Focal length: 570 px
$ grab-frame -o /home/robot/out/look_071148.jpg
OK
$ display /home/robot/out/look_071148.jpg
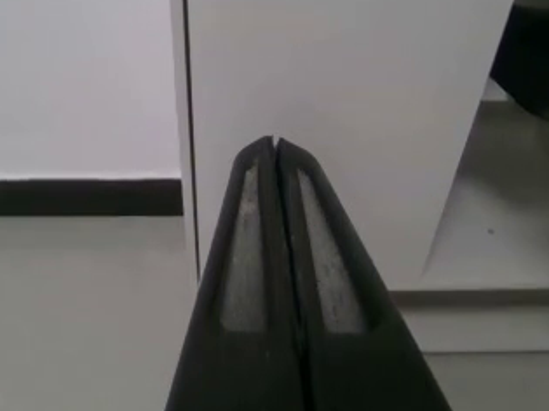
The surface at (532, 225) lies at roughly 72.2 cm from the camera.
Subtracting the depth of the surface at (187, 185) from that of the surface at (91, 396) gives 17.4 cm.
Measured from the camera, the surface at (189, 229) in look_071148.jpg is 53.7 cm away.
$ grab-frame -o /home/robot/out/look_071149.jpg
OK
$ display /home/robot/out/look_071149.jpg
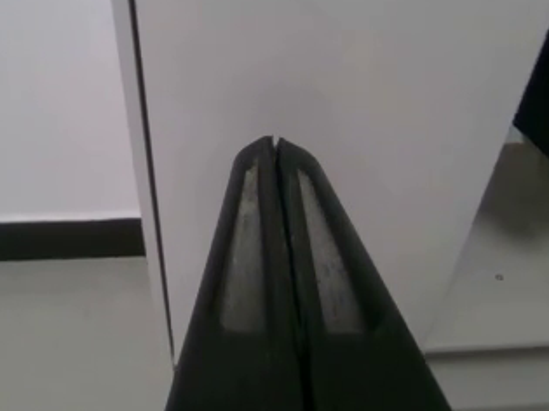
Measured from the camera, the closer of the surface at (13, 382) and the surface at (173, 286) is the surface at (173, 286).
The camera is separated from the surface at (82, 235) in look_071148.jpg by 83.8 cm.
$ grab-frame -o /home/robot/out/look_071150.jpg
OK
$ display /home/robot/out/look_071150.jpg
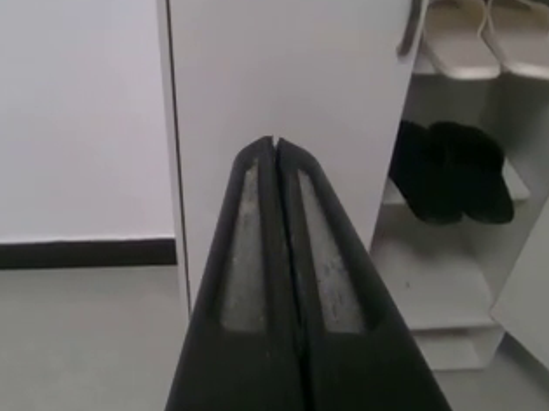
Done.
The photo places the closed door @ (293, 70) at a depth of 55.1 cm.
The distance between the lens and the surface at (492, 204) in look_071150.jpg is 78.1 cm.
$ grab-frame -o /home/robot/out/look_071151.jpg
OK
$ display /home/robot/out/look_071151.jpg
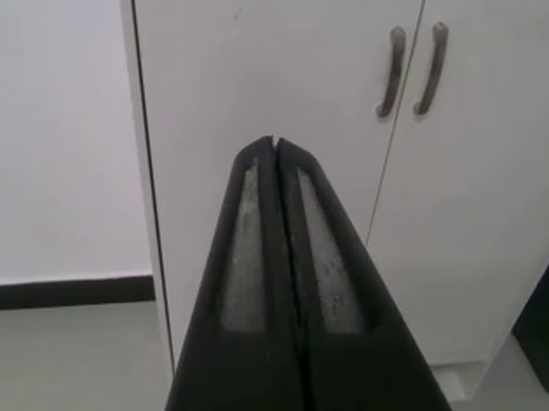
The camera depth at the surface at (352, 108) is 53.5 cm.
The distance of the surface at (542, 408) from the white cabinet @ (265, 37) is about 87.4 cm.
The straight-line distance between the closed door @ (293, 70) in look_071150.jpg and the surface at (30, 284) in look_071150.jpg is 75.1 cm.
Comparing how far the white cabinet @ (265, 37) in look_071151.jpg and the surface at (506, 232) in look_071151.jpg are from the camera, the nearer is the white cabinet @ (265, 37) in look_071151.jpg.
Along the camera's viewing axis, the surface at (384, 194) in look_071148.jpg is 53.7 cm out.
